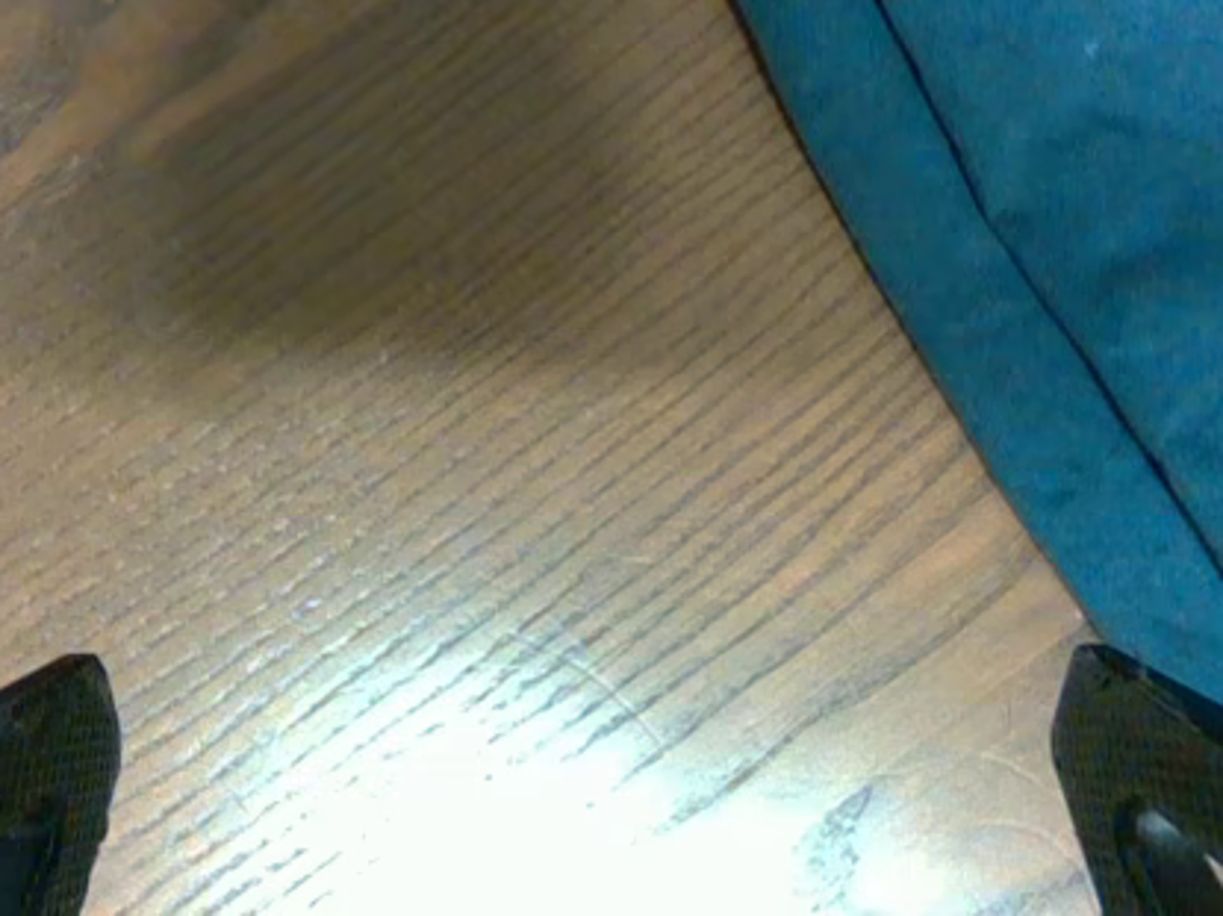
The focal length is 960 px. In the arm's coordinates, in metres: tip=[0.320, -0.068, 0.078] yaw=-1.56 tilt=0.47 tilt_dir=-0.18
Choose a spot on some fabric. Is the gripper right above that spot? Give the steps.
Fabric: at (1153, 72)
Where the gripper would land: (533, 580)
Offset right in the picture ≈ 0.117 m
Offset up in the picture ≈ 0.099 m
Picture right, in the arm's axes = (cos(yaw), sin(yaw)) = (cos(-1.56), sin(-1.56)) = (0.011, -1.000)
Picture up, in the arm's axes = (-sin(yaw), cos(yaw)) = (1.000, 0.011)
Move = offset right * picture right + offset up * picture up = 0.117 * (0.011, -1.000) + 0.099 * (1.000, 0.011) = (0.100, -0.116) m
Target = tip + move = (0.320, -0.068) + (0.100, -0.116) = (0.420, -0.184) m
Distance to move = sqrt(0.100^2 + (-0.116)^2) = 0.153 m
Lined up (within 0.02 m)? 0.153 >= 0.02, so no
